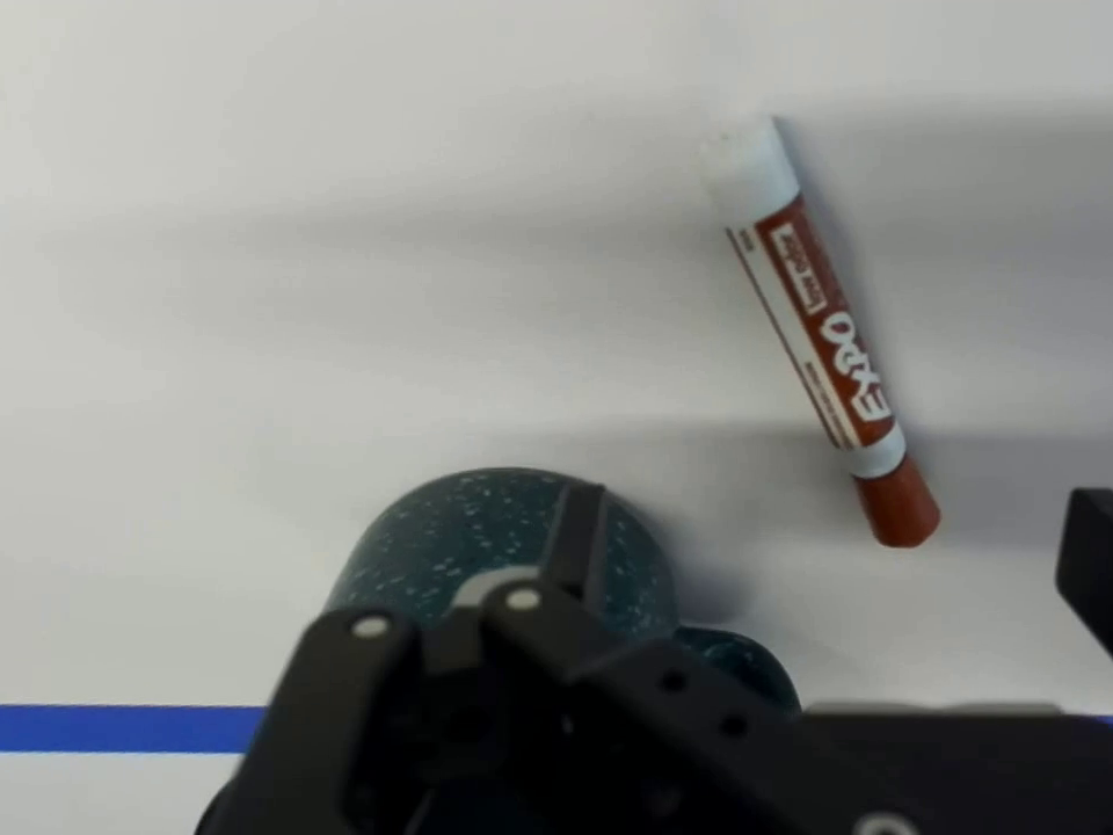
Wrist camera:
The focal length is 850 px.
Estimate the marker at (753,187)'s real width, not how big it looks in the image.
17 millimetres
